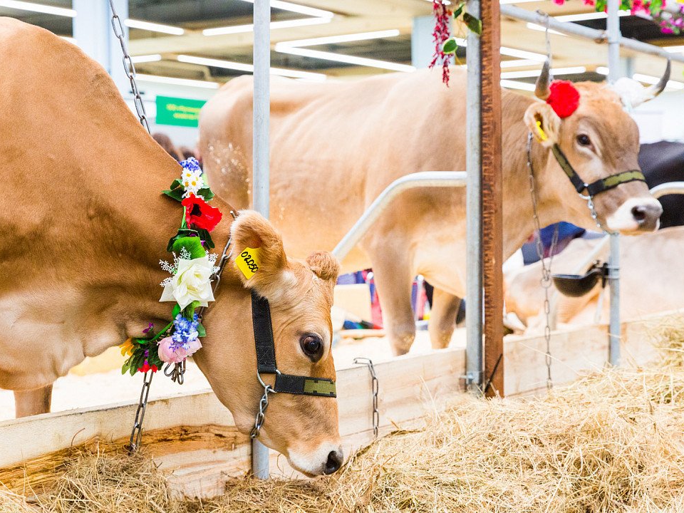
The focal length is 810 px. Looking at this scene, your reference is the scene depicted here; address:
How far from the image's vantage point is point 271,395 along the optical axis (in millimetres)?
2017

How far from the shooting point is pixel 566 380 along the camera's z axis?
348 cm

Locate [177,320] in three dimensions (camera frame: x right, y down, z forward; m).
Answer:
(-0.41, 0.16, 2.00)

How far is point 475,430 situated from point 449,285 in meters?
1.67

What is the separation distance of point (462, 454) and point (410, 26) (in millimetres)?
7588

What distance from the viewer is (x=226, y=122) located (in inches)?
177

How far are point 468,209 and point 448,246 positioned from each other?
0.83m

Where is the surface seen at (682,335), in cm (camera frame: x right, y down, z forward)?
(159, 37, 381)

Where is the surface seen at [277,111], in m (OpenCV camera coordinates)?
(-0.37, -0.84, 4.71)

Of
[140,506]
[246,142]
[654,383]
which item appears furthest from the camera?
[246,142]

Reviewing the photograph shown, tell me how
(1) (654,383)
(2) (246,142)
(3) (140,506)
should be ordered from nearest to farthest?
(3) (140,506) < (1) (654,383) < (2) (246,142)

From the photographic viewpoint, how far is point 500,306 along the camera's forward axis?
3019 mm

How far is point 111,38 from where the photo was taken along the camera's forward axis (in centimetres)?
485

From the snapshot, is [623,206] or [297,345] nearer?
[297,345]

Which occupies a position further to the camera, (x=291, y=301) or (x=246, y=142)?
(x=246, y=142)

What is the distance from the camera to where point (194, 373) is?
17.2ft

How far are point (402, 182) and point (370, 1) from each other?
233 inches

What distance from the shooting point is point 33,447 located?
1.95 m

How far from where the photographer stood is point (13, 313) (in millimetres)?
2036

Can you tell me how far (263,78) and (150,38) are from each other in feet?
21.9

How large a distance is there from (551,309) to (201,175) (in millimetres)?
3615

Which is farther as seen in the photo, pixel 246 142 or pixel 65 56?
pixel 246 142

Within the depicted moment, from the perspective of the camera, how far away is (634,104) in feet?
12.5
